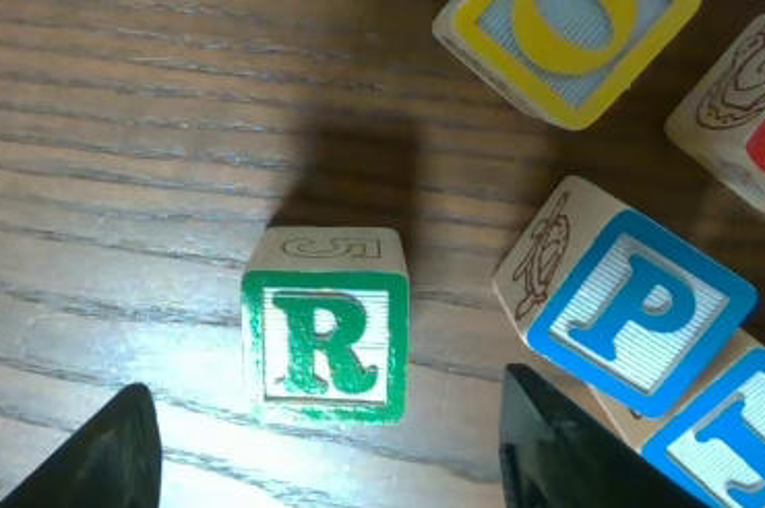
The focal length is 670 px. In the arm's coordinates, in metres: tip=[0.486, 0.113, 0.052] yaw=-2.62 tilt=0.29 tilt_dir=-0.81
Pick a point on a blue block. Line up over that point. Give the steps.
Blue block: pixel (650, 306)
Where the gripper would land: (319, 358)
Error right in the picture ~ 0.058 m
Error up in the picture ~ 0.011 m
Picture right, in the arm's axes = (cos(yaw), sin(yaw)) = (cos(-2.62), sin(-2.62)) = (-0.867, -0.498)
Picture up, in the arm's axes = (-sin(yaw), cos(yaw)) = (0.498, -0.867)
Move = error right * picture right + error up * picture up = 0.058 * (-0.867, -0.498) + 0.011 * (0.498, -0.867) = (-0.045, -0.038) m
Goal = tip + move = (0.486, 0.113) + (-0.045, -0.038) = (0.441, 0.075) m
Length of the move = sqrt((-0.045)**2 + (-0.038)**2) = 0.059 m
Already lined up (within 0.02 m)? 0.059 >= 0.02, so no
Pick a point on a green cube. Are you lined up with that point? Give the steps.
Green cube: pixel (327, 273)
Where the gripper would land: (319, 358)
Error right in the picture ~ 0.001 m
Error up in the picture ~ 0.016 m
Picture right, in the arm's axes = (cos(yaw), sin(yaw)) = (cos(-2.62), sin(-2.62)) = (-0.867, -0.498)
Picture up, in the arm's axes = (-sin(yaw), cos(yaw)) = (0.498, -0.867)
Move = error right * picture right + error up * picture up = 0.001 * (-0.867, -0.498) + 0.016 * (0.498, -0.867) = (0.007, -0.014) m
Goal = tip + move = (0.486, 0.113) + (0.007, -0.014) = (0.493, 0.099) m
Length of the move = sqrt(0.007**2 + (-0.014)**2) = 0.016 m
Lined up (within 0.02 m)? 0.016 < 0.02, so yes
